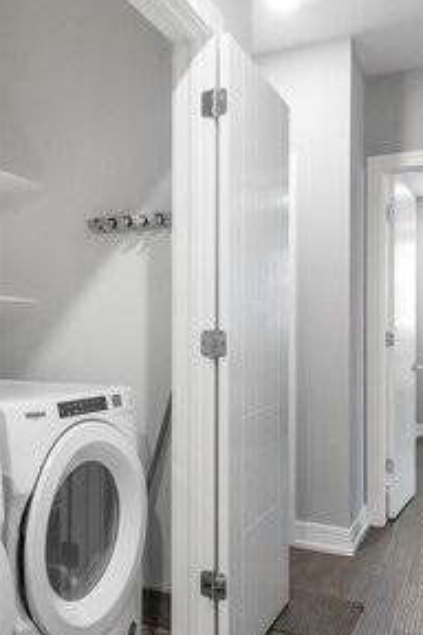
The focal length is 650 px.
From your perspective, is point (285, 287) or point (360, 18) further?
point (360, 18)

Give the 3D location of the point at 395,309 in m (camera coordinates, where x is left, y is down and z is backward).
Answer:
(-1.02, -0.03, -3.81)

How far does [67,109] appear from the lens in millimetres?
2621

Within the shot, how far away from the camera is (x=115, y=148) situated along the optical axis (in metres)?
2.56

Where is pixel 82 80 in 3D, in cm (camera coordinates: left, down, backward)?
(52, -94, -261)

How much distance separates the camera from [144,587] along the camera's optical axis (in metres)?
2.43

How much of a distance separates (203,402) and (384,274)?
2045mm

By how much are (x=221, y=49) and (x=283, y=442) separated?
136cm

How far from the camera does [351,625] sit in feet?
7.94

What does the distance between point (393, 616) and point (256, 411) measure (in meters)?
1.06

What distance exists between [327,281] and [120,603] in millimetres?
1971

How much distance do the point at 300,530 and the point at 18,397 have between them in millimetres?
2081

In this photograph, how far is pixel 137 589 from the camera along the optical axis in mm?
1970

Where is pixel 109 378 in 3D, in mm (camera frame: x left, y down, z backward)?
(410, 243, -2533)

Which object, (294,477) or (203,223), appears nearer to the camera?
(203,223)

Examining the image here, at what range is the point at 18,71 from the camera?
2.67 meters

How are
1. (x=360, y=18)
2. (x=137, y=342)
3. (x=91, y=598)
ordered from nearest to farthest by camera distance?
(x=91, y=598) → (x=137, y=342) → (x=360, y=18)

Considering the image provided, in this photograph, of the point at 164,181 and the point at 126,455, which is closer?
the point at 126,455

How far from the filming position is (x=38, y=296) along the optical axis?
263 centimetres

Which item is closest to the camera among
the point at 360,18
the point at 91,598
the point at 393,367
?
the point at 91,598

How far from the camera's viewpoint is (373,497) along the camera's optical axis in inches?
143

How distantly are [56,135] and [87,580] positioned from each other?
1736 millimetres

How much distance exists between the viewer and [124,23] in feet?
8.47
